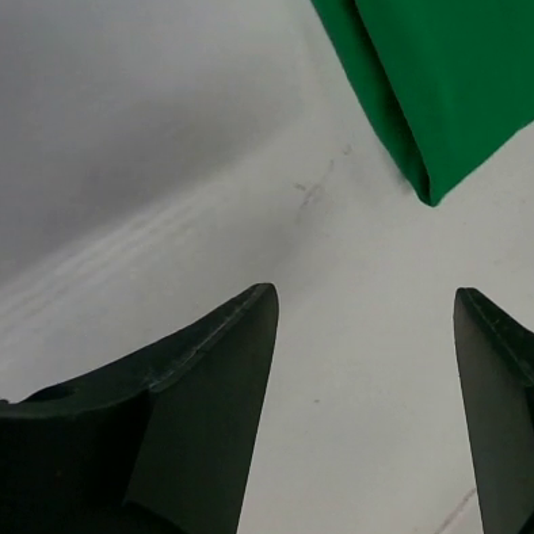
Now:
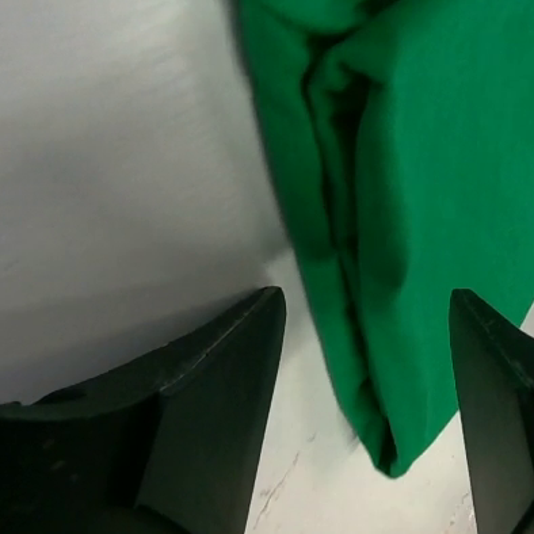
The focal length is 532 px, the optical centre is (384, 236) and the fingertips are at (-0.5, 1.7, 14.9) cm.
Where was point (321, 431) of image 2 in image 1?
[354, 145]
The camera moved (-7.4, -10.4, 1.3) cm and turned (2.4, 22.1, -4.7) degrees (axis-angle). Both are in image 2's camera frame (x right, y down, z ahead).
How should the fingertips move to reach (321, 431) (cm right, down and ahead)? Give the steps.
Match in image 1: (354, 145)
Lens distortion: small
With the camera's turn undone = (354, 145) rotated by (-2.4, -22.1, 4.7) degrees = (141, 149)
Shift in y = 149 - 431 = -282 px
Pixels from centre = 149 - 236 = -87 px
Depth = (focal length * move down - pixels from centre * move ahead) / shift = (532 * (-10.4) - (-87) * 1.3) / (-282) = (-5532.8 - (-113.1)) / (-282) = -5419.7 / (-282) = 19.2 cm
Right of the camera = (x - centre x) * depth / focal length = (321 - 384) * 19.2 / 532 = -2.3 cm
Down from the camera = (y - centre y) * depth / focal length = (431 - 236) * 19.2 / 532 = 7.0 cm
Offset = (right, down, depth) - fingertips = (-2.3, 7.0, 19.2) - (-0.5, 1.7, 14.9) = (-1.8, 5.3, 4.3) cm
Is that point where the fingertips would close? no
